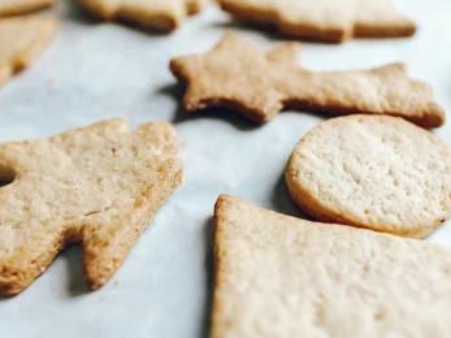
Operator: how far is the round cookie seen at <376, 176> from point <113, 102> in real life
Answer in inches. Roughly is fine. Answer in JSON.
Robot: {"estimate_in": 3}
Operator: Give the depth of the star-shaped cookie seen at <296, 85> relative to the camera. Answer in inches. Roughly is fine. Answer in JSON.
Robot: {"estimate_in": 10}
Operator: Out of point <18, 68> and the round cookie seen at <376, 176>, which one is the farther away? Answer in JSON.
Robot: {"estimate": "point <18, 68>"}
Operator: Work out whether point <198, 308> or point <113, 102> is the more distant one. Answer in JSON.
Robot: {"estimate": "point <113, 102>"}
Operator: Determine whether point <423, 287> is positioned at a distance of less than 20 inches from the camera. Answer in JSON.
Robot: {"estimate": true}
